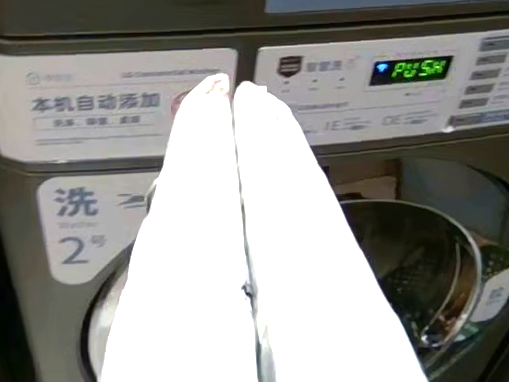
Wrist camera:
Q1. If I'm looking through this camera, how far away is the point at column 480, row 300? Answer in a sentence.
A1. From the lens, the point at column 480, row 300 is about 84.0 centimetres away.

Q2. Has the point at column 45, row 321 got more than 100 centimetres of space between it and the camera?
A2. no

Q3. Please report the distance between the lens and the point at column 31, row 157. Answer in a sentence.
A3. The point at column 31, row 157 appears at a camera distance of 50.6 centimetres.

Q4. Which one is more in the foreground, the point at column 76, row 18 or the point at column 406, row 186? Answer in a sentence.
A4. Of the two, the point at column 76, row 18 and the point at column 406, row 186, the one nearest the camera is the point at column 76, row 18.

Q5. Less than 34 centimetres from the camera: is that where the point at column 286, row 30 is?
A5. no

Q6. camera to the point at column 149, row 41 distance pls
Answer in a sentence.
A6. The point at column 149, row 41 has a depth from the camera of 45.2 centimetres.

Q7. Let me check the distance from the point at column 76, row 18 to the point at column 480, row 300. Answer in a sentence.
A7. Measured in 3D, the distance from the point at column 76, row 18 to the point at column 480, row 300 is 62.4 centimetres.

